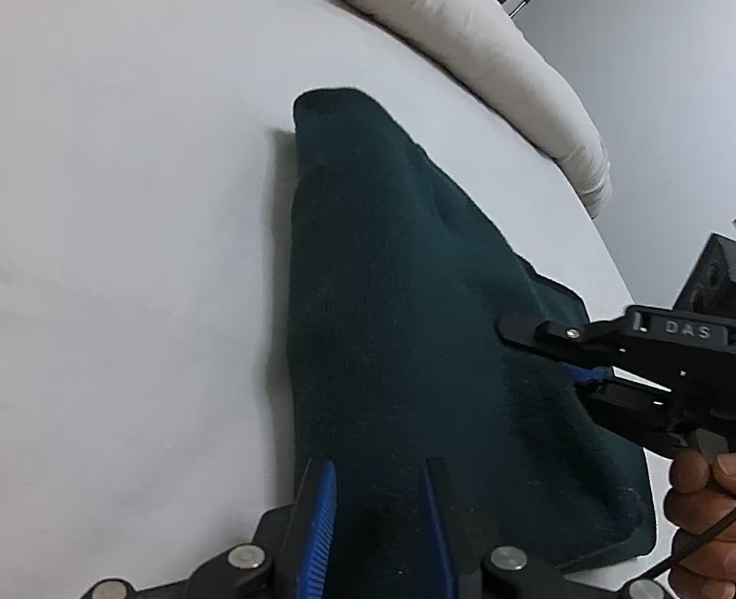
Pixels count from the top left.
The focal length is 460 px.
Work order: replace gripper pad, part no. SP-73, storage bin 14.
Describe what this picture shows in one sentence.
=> A dark green piece of folded fabric lies on a white, sheet-like surface, with black and blue gripper jaws at the bottom and another black gripper held by a hand on the right.
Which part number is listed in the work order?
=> Part no. SP-73
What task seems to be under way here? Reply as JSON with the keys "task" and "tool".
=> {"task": "handling or folding a piece of fabric", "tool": "grippers"}
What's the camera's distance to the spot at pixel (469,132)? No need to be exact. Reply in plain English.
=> The distance from the camera to the spot at pixel (469,132) comes out to 0.57 m.
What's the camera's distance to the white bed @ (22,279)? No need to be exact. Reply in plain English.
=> The range from the camera to the white bed @ (22,279) is 0.13 m.
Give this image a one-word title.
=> Folding
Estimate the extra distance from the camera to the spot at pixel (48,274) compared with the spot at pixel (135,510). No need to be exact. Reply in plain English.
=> The distance from the camera to the spot at pixel (48,274) minus the distance to the spot at pixel (135,510) comes out to 0.02 m.
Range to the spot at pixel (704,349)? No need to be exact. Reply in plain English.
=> Relative to the camera, the spot at pixel (704,349) sits at a depth of 0.14 m.
